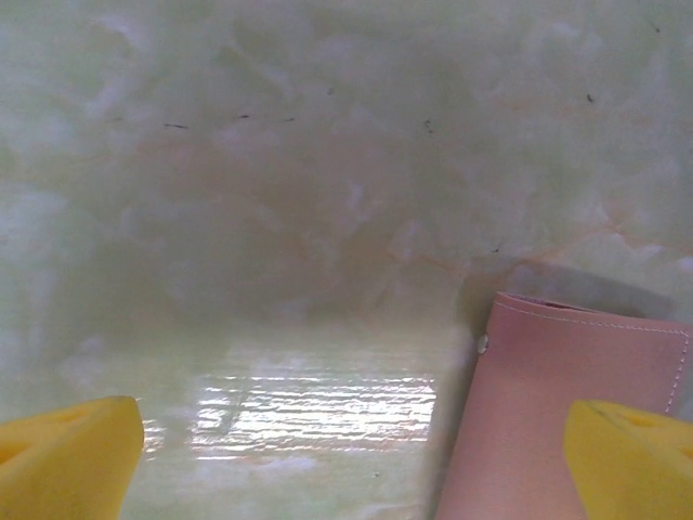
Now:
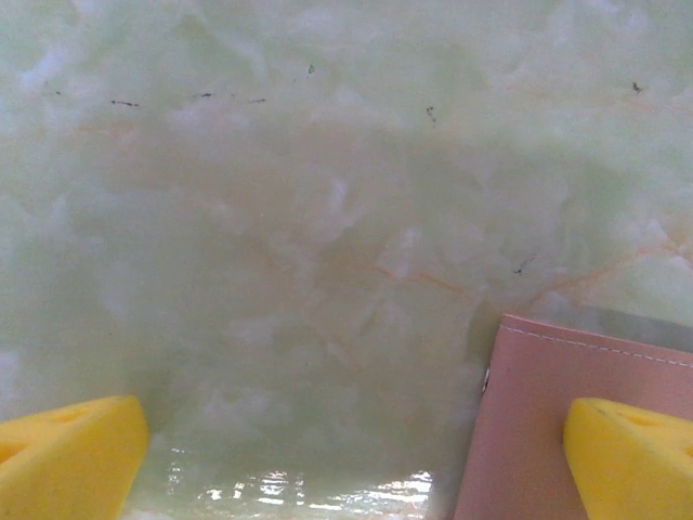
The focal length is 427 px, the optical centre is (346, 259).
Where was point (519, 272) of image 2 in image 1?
[496, 251]
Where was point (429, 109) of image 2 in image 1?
[426, 123]
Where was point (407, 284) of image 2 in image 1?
[410, 265]
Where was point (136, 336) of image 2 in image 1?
[197, 317]
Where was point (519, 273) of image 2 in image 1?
[496, 252]
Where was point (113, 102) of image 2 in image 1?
[166, 125]
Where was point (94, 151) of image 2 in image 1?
[153, 167]
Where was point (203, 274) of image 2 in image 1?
[248, 265]
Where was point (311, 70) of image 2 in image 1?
[330, 93]
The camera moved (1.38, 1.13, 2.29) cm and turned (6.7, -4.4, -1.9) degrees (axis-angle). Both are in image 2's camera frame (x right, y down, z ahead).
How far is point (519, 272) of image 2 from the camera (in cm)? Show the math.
Same point in image 1: (496, 251)
Lens distortion: small
Without the rotation = (496, 251) rotated by (-6.7, 4.4, 1.9) degrees = (534, 307)
Parallax in y = 307 - 272 = 35 px
Pixels from centre = 307 - 259 = 48 px
Depth = (focal length · move down - pixels from centre · move ahead) / parallax = (427 · 1.13 - 48 · 2.29) / 35 = (482.51 - 109.92) / 35 = 372.59 / 35 = 10.6 cm
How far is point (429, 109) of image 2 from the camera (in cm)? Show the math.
Same point in image 1: (426, 123)
Lens distortion: small
Without the rotation = (426, 123) rotated by (-6.7, 4.4, 1.9) degrees = (461, 178)
Parallax in y = 178 - 109 = 69 px
Pixels from centre = 178 - 259 = -81 px
Depth = (focal length · move down - pixels from centre · move ahead) / parallax = (427 · 1.13 - (-81) · 2.29) / 69 = (482.51 - (-185.49)) / 69 = 668 / 69 = 9.7 cm
